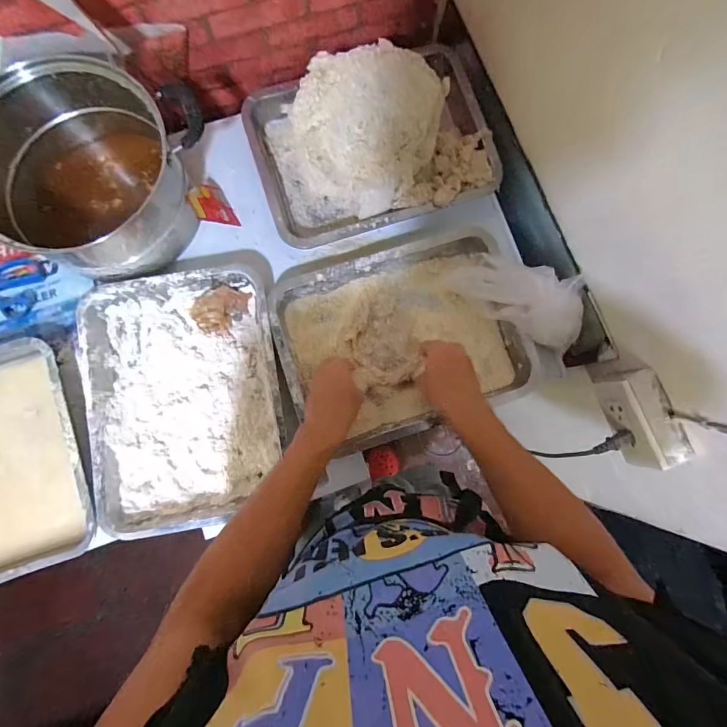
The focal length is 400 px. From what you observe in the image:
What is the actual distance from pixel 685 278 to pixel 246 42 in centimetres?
67.4

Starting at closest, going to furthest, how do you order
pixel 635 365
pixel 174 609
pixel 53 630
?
pixel 174 609 < pixel 635 365 < pixel 53 630

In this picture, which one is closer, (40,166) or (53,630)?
(40,166)

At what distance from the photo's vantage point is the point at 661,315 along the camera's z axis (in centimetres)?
46.0

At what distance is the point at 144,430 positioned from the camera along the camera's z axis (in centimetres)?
57.9

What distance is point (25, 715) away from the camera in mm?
1277

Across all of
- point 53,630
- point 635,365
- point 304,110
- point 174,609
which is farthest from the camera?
point 53,630

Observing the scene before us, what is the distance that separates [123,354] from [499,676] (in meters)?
0.606

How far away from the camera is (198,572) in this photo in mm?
385

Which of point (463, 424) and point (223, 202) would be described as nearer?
point (463, 424)

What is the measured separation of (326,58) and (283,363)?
1.226ft

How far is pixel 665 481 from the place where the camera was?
580 millimetres

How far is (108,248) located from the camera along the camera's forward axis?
0.560 m

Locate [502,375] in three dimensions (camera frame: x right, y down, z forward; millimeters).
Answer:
(211, 18, 604)

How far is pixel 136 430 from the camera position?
574 millimetres

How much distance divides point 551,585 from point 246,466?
42.9 centimetres

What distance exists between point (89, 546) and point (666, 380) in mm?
776

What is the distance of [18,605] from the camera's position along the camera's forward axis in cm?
136.7

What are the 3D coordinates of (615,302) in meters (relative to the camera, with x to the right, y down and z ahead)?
(0.328, -0.079, 0.518)

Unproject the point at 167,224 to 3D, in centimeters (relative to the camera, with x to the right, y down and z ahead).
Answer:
(-27.2, -19.2, 55.1)

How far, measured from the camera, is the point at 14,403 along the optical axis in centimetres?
56.2

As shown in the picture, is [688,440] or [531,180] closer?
[688,440]

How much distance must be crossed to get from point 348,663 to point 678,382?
0.482 m
